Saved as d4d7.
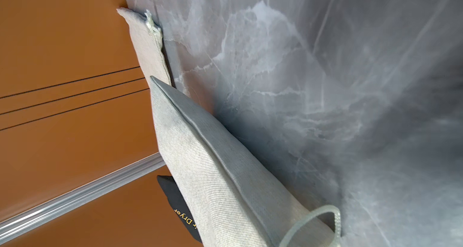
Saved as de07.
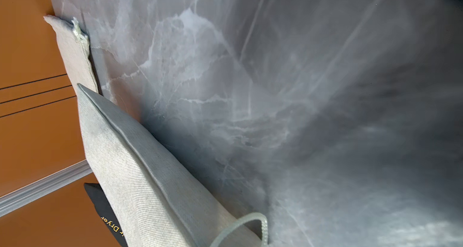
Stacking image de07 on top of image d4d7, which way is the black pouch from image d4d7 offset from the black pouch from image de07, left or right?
Right
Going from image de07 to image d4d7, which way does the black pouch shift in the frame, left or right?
Right
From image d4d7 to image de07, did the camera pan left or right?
Right
